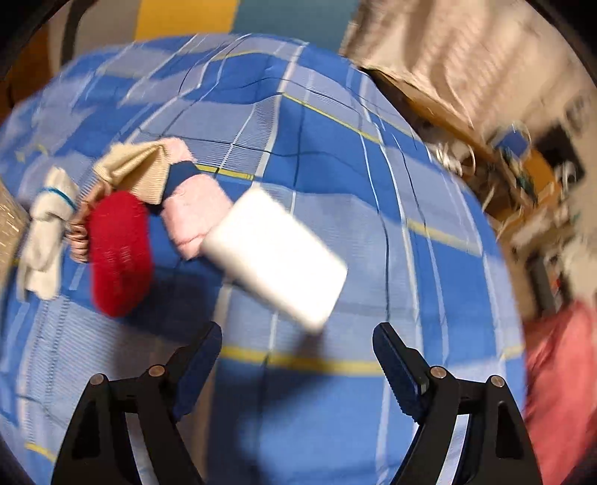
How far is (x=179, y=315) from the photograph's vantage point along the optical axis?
5.65 inches

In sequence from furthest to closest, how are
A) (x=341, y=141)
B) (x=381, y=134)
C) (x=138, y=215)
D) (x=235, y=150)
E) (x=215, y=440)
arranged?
(x=381, y=134) > (x=341, y=141) > (x=235, y=150) > (x=138, y=215) > (x=215, y=440)

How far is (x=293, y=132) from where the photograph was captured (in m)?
0.237

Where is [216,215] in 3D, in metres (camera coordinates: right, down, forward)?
(-0.054, -0.031, 0.147)

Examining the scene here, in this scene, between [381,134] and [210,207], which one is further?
[381,134]

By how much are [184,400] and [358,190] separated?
0.748 ft

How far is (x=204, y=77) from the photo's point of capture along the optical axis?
0.973 ft

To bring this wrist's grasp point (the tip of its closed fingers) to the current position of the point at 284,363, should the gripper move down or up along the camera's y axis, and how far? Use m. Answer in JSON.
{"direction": "down", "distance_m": 0.034}

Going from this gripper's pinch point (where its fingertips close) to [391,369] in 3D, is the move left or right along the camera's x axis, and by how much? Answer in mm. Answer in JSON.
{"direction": "right", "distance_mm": 39}

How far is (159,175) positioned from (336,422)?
8.69 inches

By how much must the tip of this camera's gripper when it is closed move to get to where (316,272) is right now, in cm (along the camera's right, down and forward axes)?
(1.3, -2.9, 2.8)

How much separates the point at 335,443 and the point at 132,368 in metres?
0.153

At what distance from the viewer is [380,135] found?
31.9 cm

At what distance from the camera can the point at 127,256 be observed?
0.415 feet

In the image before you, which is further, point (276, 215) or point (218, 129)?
point (218, 129)

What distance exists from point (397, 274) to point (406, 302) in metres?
0.028

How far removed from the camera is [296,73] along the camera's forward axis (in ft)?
0.932

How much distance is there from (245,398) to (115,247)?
13.5 cm

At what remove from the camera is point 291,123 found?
239mm

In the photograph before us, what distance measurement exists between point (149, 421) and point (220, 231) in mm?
107

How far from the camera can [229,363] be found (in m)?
0.138

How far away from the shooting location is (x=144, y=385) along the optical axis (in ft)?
0.191

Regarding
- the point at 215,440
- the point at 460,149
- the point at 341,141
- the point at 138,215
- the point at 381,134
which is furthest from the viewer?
the point at 460,149

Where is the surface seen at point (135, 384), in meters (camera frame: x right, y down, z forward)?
(-0.059, 0.045, 0.060)

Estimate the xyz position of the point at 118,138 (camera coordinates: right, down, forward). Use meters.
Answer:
(-0.227, -0.157, 0.194)

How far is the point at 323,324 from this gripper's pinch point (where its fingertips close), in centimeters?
3.2

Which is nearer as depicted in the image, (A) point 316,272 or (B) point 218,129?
(A) point 316,272
